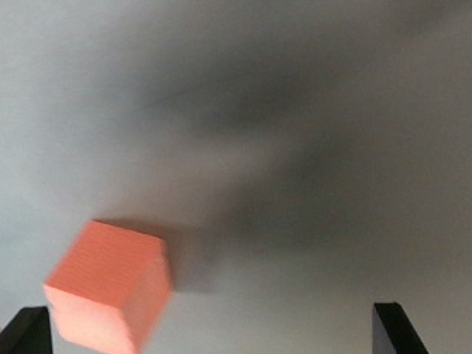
1. I'm curious how wide the orange block is.
0.083 m
